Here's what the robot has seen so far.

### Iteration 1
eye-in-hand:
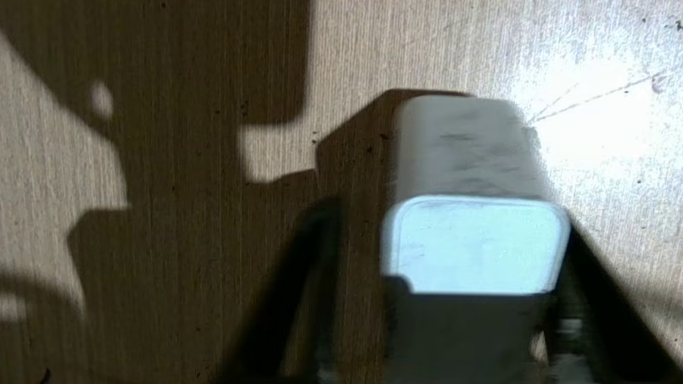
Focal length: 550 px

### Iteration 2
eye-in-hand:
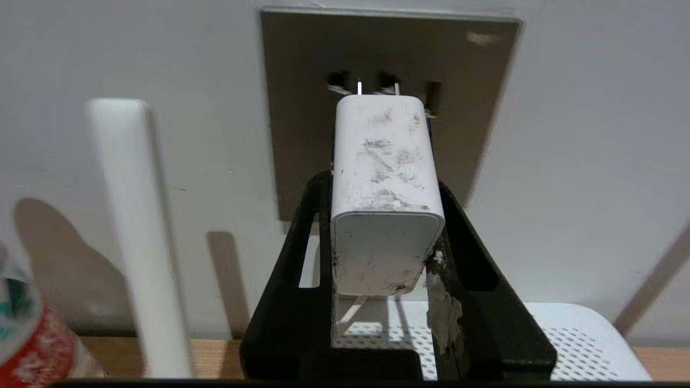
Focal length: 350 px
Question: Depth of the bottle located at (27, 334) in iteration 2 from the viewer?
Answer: 11.8 cm

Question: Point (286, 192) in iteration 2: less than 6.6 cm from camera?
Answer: no

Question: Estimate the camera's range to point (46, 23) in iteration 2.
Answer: 12.0 cm

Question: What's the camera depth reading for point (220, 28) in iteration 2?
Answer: 12.0 cm

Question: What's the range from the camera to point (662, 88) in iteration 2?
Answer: 13.3 cm

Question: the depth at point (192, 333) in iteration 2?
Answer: 22.3 cm

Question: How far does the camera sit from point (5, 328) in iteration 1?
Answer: 17.7 cm

